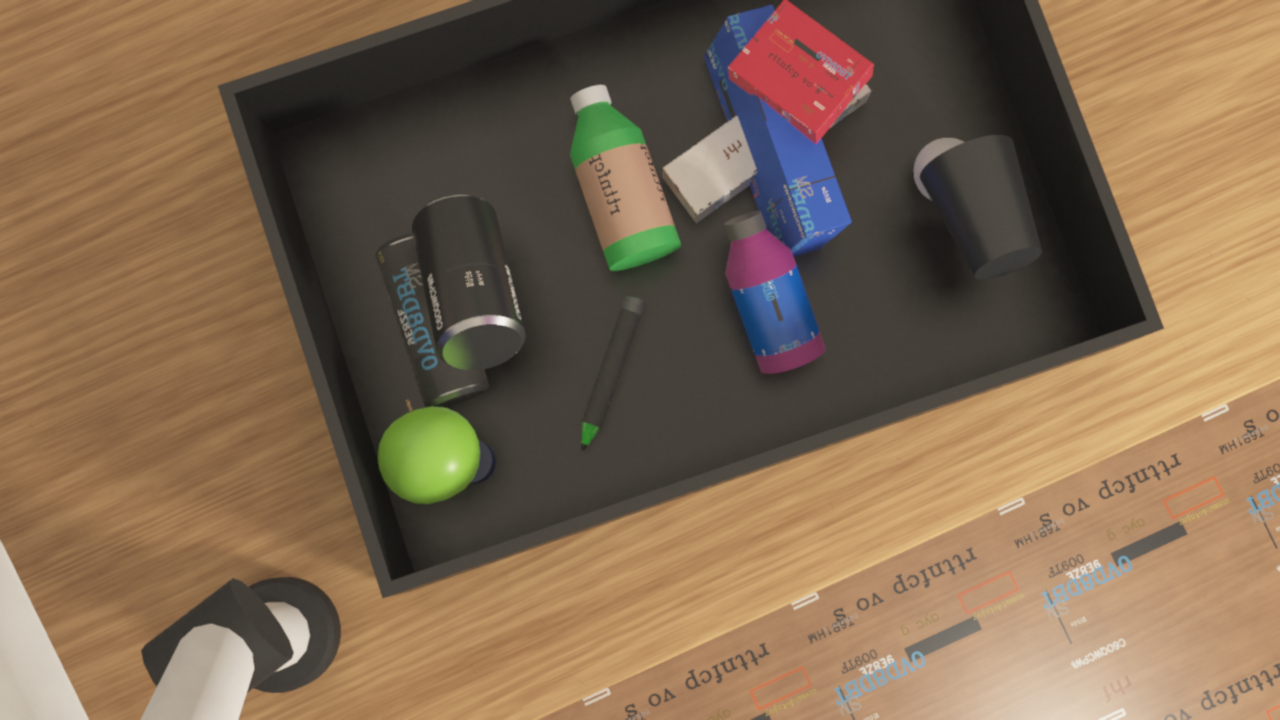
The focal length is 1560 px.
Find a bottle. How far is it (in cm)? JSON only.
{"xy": [770, 297], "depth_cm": 119.1}
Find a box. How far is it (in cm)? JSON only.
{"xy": [778, 151], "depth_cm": 118.3}
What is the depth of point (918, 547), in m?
1.858
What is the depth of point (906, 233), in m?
1.266
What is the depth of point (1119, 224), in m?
1.147
